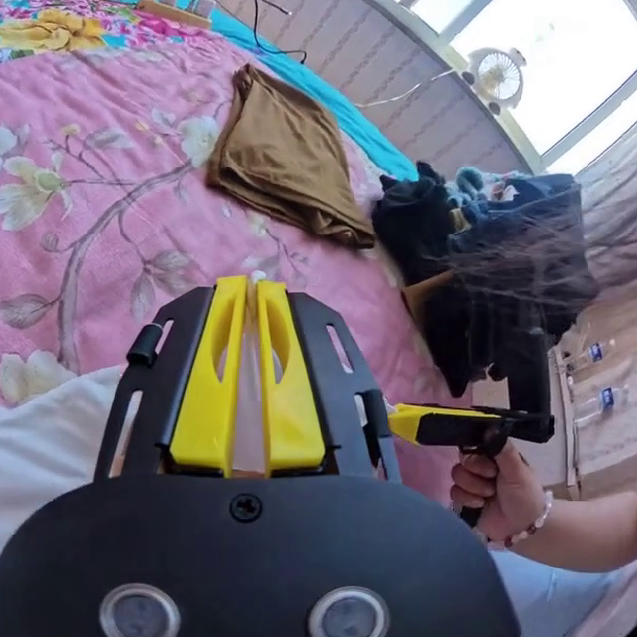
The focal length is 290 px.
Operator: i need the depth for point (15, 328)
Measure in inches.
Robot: ~5.8 inches
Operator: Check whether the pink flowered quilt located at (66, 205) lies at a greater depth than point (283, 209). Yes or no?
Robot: no
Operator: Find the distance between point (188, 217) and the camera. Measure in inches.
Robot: ~11.4 inches
